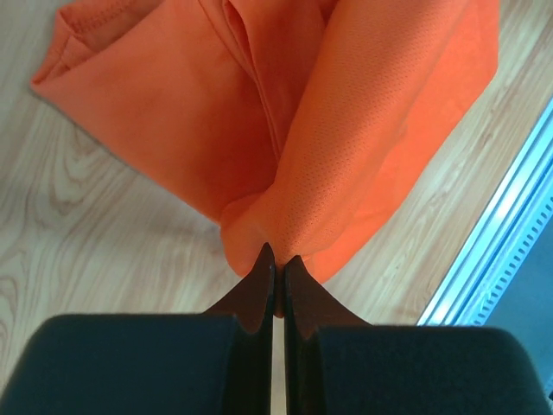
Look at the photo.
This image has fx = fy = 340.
Which is closest to the camera between the spot at pixel column 135, row 189 and the spot at pixel column 290, row 258?
the spot at pixel column 290, row 258
Which is closest to the camera between the spot at pixel column 472, row 128 and the spot at pixel column 87, row 21?
the spot at pixel column 87, row 21
Which is closest to the camera between the spot at pixel column 66, row 145 and the spot at pixel column 66, row 399?
the spot at pixel column 66, row 399
So how far away from us is the spot at pixel column 193, row 73 in this picture?
0.190 metres
